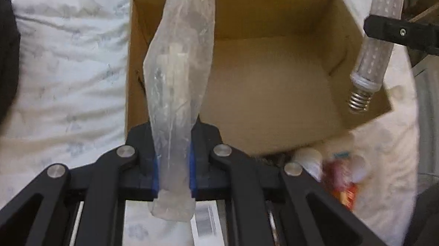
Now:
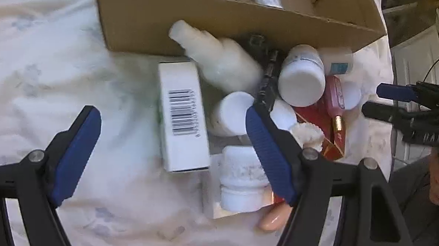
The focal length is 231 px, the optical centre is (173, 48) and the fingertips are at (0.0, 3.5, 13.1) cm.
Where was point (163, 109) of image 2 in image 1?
[192, 226]
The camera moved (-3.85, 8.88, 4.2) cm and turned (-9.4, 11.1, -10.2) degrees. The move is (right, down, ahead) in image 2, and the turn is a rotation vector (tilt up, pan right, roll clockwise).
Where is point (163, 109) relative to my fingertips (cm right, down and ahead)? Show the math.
Same point in image 1: (192, 226)
Lens distortion: too large to triangulate
Depth ≈ 15.7 cm
Right of the camera = (x - centre x) × depth / focal length = (163 - 173) × 15.7 / 231 = -0.7 cm
Down from the camera = (y - centre y) × depth / focal length = (109 - 48) × 15.7 / 231 = 4.1 cm
From the fingertips = (right, down, depth) - fingertips = (-0.7, 4.1, 15.7) - (0.0, 3.5, 13.1) = (-0.7, 0.6, 2.6) cm
Between the fingers? no
